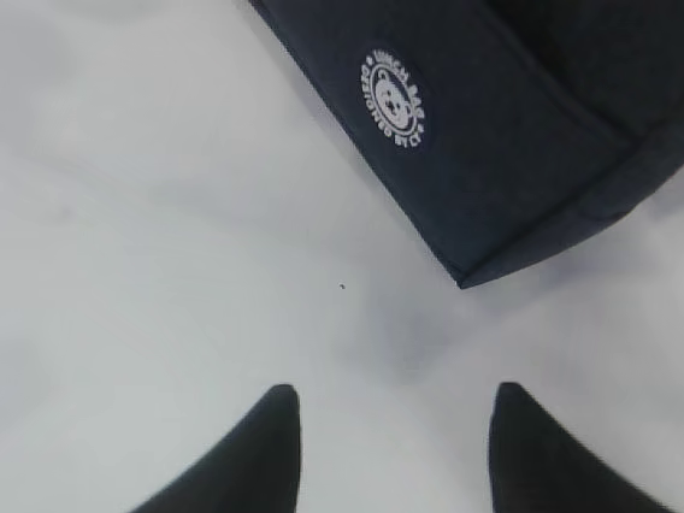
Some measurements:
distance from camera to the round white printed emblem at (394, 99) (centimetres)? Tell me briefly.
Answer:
19.3 centimeters, roughly.
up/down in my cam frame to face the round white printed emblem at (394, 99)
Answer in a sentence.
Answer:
Go up to aim at the round white printed emblem at (394, 99).
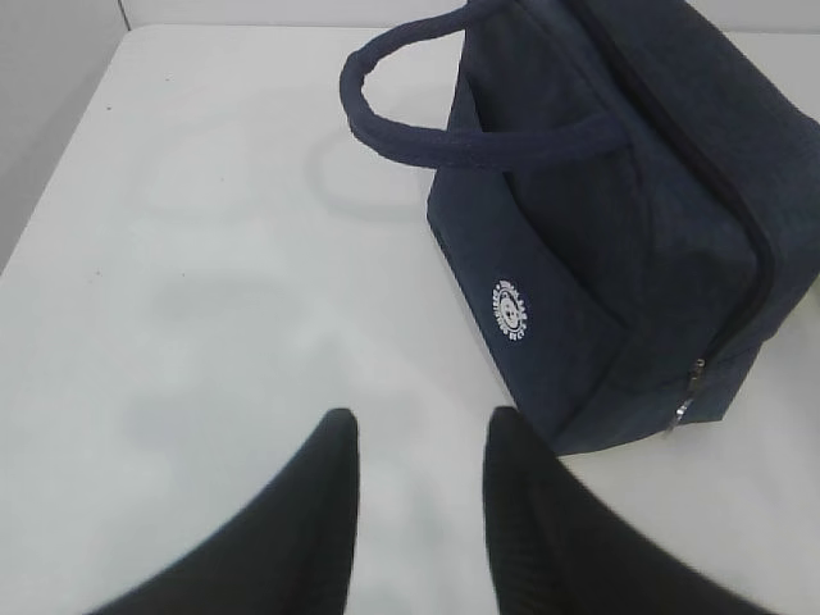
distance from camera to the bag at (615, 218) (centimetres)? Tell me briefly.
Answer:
26.8 centimeters, roughly.
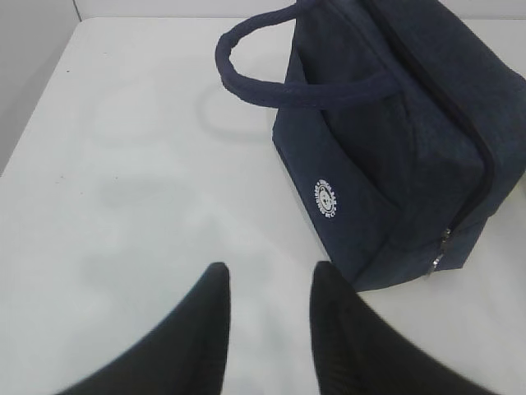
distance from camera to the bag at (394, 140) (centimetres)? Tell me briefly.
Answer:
26.6 centimeters, roughly.
